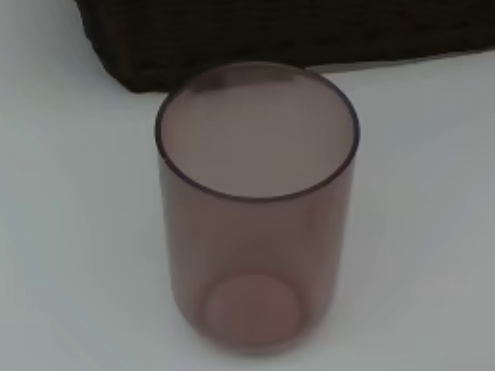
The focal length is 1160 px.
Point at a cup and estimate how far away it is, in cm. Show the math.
Pixel: (258, 139)
Edges: (258, 64), (258, 350)
Size in pixels = 350 − 64 = 286 px
Physical size ≈ 10.9 cm
Distance = focal length × physical size / size in pixels = 1160 × 10.9 / 286 = 44.2 cm
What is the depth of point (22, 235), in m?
0.50
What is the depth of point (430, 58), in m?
0.56
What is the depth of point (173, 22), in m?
0.51
